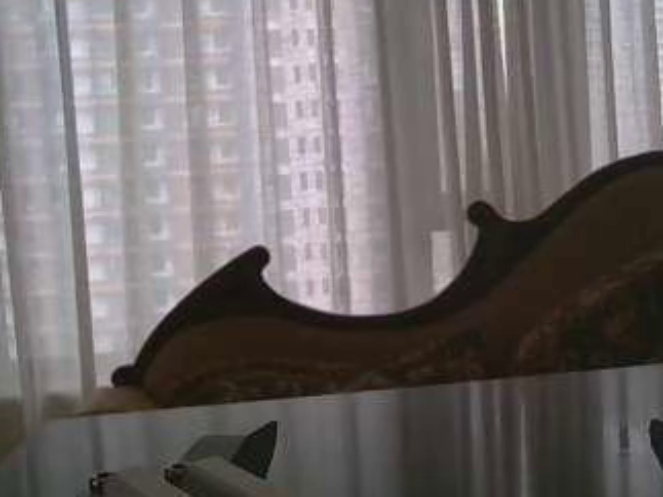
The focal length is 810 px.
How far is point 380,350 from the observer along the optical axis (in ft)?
5.991

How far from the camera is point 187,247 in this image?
2491mm

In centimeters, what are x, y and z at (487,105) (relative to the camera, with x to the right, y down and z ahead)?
(50.1, -45.8, 255.2)

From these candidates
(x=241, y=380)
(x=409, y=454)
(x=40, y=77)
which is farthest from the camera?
(x=40, y=77)

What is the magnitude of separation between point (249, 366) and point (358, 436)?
119.2 cm

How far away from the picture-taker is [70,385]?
2487mm

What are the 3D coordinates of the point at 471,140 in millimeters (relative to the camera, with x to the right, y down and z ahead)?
(447, -345, 2552)

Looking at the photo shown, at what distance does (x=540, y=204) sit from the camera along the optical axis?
2.542 metres

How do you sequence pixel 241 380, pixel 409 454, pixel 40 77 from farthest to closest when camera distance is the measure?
pixel 40 77 → pixel 241 380 → pixel 409 454

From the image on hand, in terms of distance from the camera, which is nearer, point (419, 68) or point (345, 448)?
point (345, 448)

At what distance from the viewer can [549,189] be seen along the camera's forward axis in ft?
8.401

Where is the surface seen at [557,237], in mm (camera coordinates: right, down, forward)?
(560, -28, 1958)

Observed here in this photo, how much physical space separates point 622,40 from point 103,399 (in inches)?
76.22

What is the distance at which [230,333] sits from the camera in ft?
6.175

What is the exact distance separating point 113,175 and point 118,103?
212 millimetres

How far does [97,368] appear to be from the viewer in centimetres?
248.4

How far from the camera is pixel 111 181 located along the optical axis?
2472mm

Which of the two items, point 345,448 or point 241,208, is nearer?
point 345,448

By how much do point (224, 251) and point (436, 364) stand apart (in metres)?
0.946

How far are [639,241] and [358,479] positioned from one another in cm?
163.2

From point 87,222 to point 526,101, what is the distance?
55.25 inches

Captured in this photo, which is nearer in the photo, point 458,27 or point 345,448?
point 345,448

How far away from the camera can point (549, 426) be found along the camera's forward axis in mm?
554
